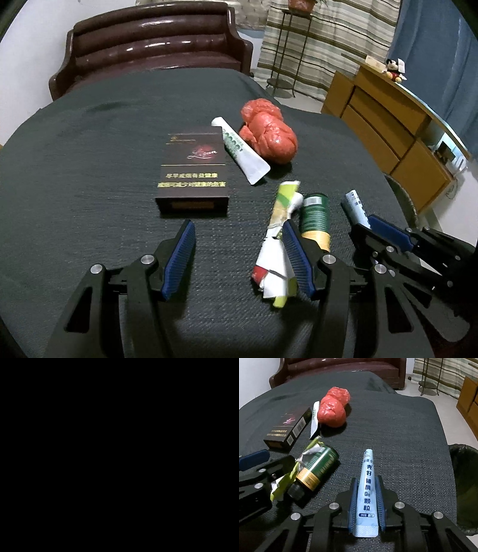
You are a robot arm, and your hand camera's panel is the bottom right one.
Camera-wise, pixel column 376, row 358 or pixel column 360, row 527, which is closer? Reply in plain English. Pixel column 360, row 527, by the look of it.
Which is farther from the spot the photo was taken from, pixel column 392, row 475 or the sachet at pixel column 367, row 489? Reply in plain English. Pixel column 392, row 475 is the more distant one.
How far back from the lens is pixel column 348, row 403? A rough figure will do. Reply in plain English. About 232 mm from the camera.
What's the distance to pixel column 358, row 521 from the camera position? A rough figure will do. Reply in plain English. Roughly 89 mm.
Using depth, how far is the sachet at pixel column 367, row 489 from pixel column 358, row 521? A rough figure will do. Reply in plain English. About 29 mm.
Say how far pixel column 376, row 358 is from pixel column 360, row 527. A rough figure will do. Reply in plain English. 2057 mm or so.
